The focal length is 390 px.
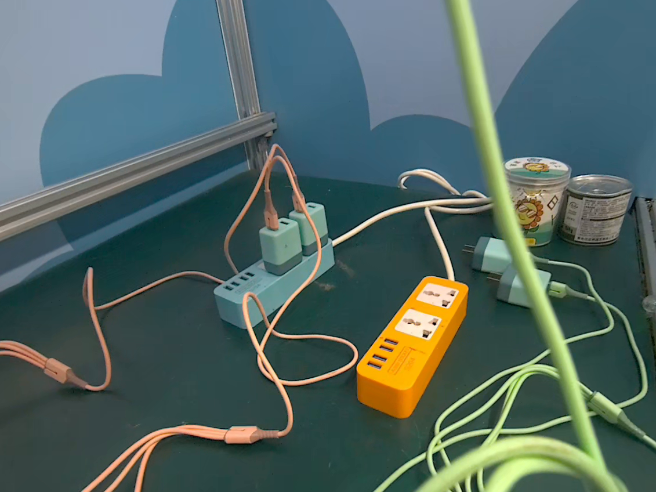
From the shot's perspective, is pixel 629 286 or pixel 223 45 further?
pixel 223 45

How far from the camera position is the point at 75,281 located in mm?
503

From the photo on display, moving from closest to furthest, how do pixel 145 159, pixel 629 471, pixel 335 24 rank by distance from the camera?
pixel 629 471, pixel 145 159, pixel 335 24

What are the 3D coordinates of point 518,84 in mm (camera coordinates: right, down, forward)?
(290, -222, 608)

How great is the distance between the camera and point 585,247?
1.547ft

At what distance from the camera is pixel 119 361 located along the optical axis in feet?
1.213

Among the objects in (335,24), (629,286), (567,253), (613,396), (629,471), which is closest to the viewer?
(629,471)

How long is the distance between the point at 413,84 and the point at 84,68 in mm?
463

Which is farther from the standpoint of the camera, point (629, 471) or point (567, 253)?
point (567, 253)

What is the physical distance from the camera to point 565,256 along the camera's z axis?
1.504 feet

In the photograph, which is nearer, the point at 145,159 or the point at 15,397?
the point at 15,397

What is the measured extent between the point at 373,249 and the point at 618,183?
32.0cm

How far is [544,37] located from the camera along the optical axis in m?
0.575

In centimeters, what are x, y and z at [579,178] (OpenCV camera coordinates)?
(33.0, -7.9, 50.4)

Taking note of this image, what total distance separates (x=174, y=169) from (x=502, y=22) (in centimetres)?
53.4

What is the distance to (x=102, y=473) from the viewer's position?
0.271 m

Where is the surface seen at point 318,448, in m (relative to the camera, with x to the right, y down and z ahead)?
(-0.007, 0.139, 0.269)

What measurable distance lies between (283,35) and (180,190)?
305 mm

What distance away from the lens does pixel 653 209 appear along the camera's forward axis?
545 mm

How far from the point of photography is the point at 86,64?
0.568m

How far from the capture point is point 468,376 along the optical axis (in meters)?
0.312

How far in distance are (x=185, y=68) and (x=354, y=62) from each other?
10.64 inches

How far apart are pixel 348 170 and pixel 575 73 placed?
1.277ft
